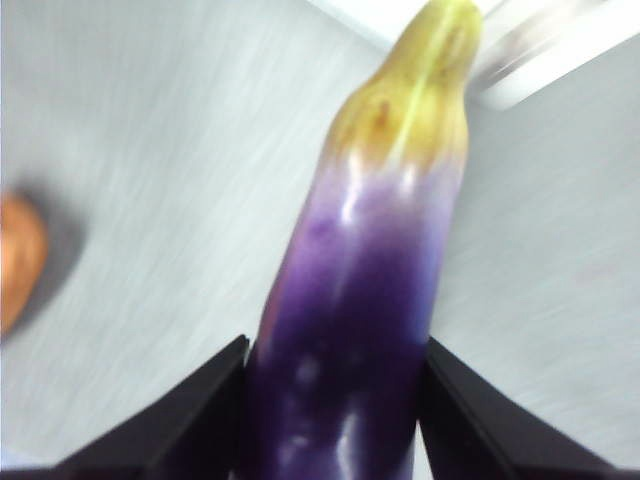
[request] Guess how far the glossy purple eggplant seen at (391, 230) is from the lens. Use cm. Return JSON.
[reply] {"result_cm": 9}
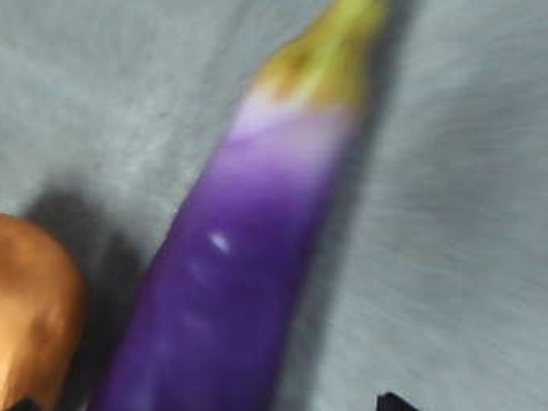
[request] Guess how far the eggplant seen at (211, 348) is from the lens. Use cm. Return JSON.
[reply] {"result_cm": 17}
